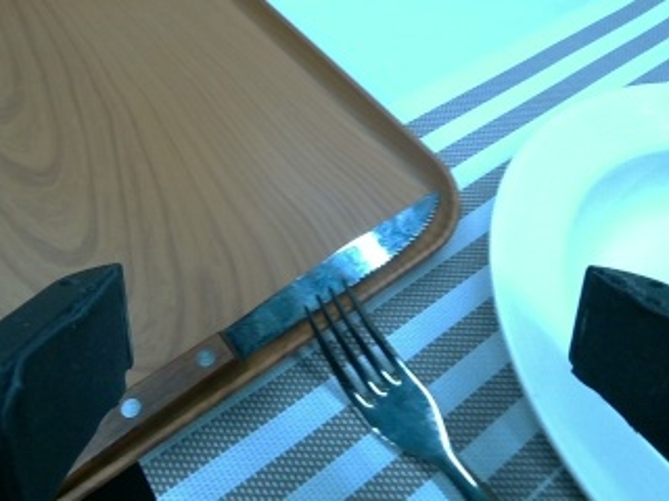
the knife @ (285, 314) z distance from camera	16.4 cm.
depth of the spot at (563, 209)	17.2 cm.
camera proximity the spot at (628, 99) vs the fork @ (385, 387)	The fork @ (385, 387).
distance from camera to the spot at (216, 328)	16.4 cm.
range the fork @ (385, 387) to the knife @ (285, 314)	4.4 cm.
